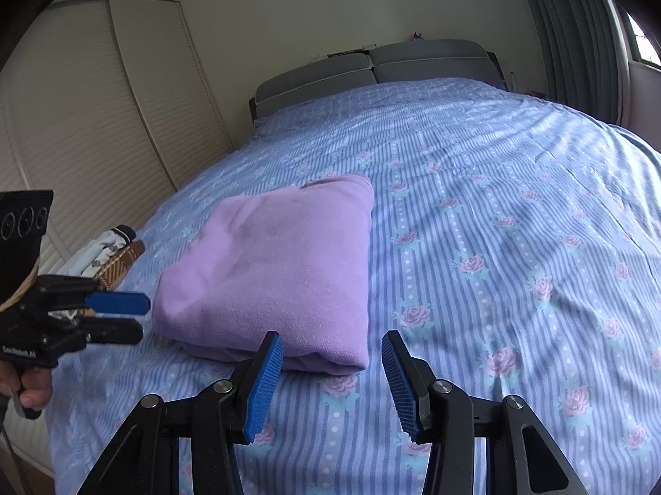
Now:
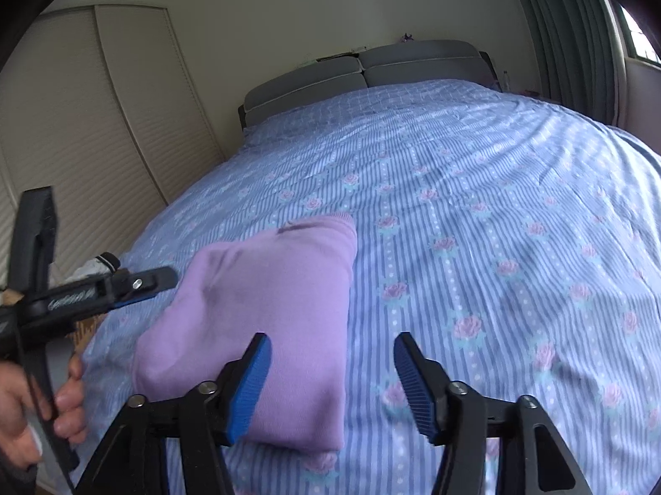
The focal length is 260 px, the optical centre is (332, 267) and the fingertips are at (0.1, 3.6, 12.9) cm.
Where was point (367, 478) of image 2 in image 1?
[388, 398]
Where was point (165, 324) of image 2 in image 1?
[193, 257]
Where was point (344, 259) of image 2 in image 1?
[364, 205]
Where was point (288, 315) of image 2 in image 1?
[319, 243]
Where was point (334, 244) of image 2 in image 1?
[355, 193]
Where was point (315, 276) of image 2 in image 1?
[341, 213]
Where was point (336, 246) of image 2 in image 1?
[357, 194]
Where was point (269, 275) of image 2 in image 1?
[301, 211]
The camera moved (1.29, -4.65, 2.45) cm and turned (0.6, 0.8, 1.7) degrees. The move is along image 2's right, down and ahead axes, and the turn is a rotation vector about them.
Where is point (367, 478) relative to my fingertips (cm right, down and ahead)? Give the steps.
Match in image 1: (388, 398)
Lens distortion: too large to triangulate
Depth: about 11.4 cm
Right of the camera: about 2.0 cm
Down from the camera: about 12.5 cm
From the fingertips = (right, down, depth) - fingertips = (2.0, 12.5, 11.4) - (0.1, 3.6, 12.9) = (1.9, 8.9, -1.5) cm
If I closed now, would that point be between the fingertips? no
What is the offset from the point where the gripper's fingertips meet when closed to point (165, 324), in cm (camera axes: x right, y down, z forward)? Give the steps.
Match in image 1: (193, 257)
Lens distortion: too large to triangulate
Depth: about 16.6 cm
Right of the camera: about -12.8 cm
Down from the camera: about 4.4 cm
From the fingertips = (right, down, depth) - fingertips = (-12.8, 4.4, 16.6) - (0.1, 3.6, 12.9) = (-12.9, 0.8, 3.7) cm
If I closed now, would that point be between the fingertips? no
